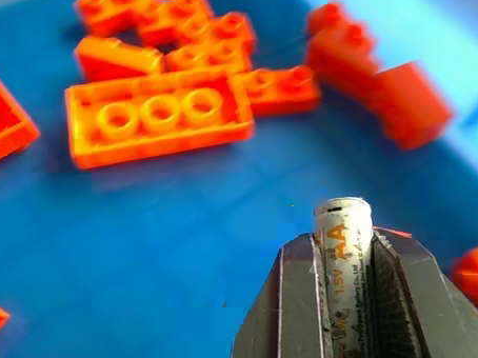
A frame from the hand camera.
[request] Going from the top of the image toward the bottom, which do you get to later: the battery at (343, 227) or the orange brick at (123, 120)? Format: JSON
[reply] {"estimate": "the battery"}
[request] Reading the photo as a north-up map, which of the battery at (343, 227) or the orange brick at (123, 120) would you reach first when walking in from its northern edge? Format: JSON
[reply] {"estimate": "the orange brick"}
[request] If a vertical crop line were drawn between the battery at (343, 227) and the orange brick at (123, 120), which side, right or left, should you keep to retain the orange brick at (123, 120)? Format: JSON
[reply] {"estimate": "left"}
